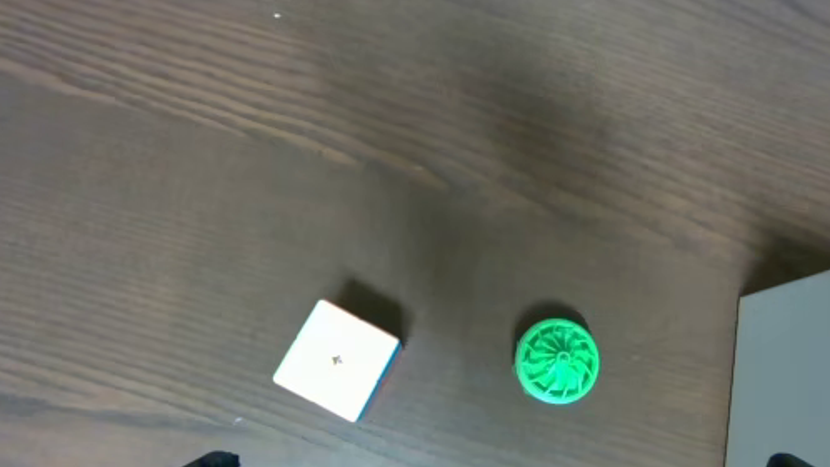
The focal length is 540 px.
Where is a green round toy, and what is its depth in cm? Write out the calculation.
Pixel: (557, 356)
Edge pixels: (515, 361), (599, 361)
Apparent size = 599 − 515 = 84 px
Actual size ≈ 5.1 cm
Distance = focal length × actual size / apparent size = 540 × 5.1 / 84 = 32.8 cm
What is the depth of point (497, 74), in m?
0.390
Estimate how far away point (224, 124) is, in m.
0.359
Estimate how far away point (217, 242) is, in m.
0.344
